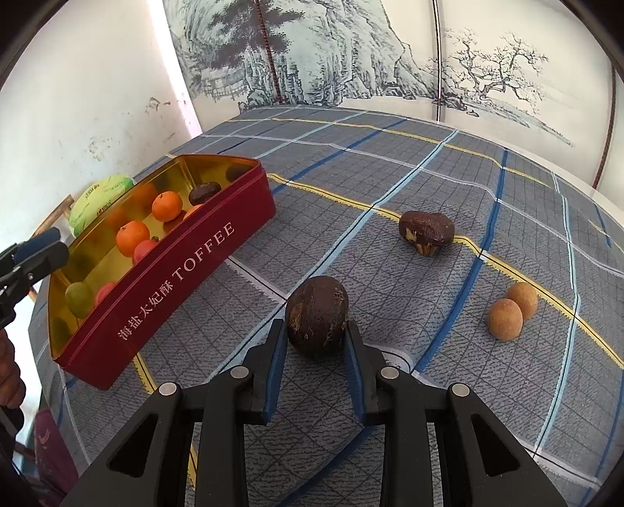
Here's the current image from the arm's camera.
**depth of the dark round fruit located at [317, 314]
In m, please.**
0.107 meters

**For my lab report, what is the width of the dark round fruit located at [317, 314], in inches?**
1.2 inches

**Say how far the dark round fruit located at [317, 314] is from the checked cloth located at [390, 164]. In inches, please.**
8.9 inches

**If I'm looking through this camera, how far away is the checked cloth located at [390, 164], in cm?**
25.9 centimeters

